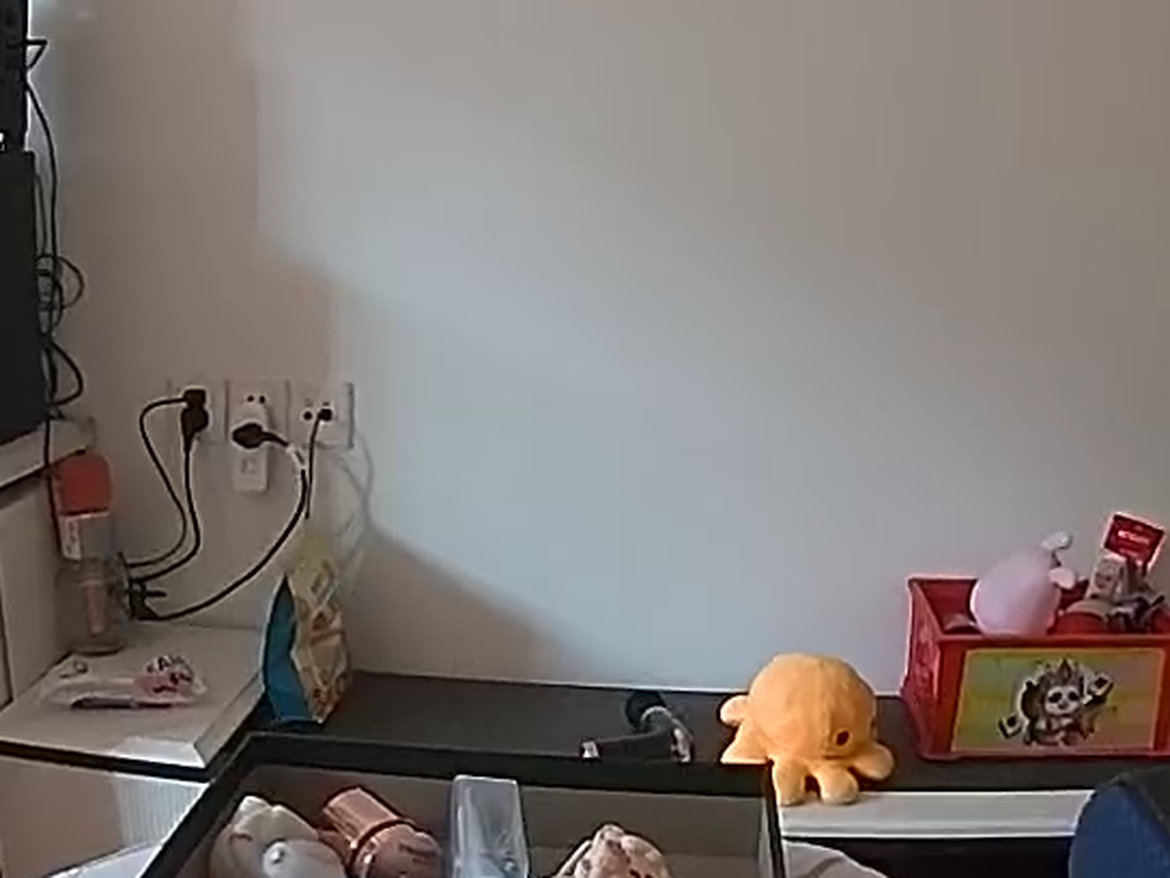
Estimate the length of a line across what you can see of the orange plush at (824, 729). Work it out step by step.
Physical size ~ 16.6 cm
Edges: (730, 729), (878, 729)
Size in pixels = 878 - 730 = 148 px
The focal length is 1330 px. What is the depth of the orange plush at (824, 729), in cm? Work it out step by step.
Depth = focal length * physical size / size in pixels = 1330 * 16.6 / 148 = 149.2 cm
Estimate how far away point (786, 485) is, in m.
1.635
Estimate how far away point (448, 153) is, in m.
1.632
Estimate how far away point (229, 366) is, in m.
1.703
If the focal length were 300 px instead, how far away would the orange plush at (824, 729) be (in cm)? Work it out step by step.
Depth = focal length * physical size / size in pixels = 300 * 16.6 / 148 = 33.6 cm
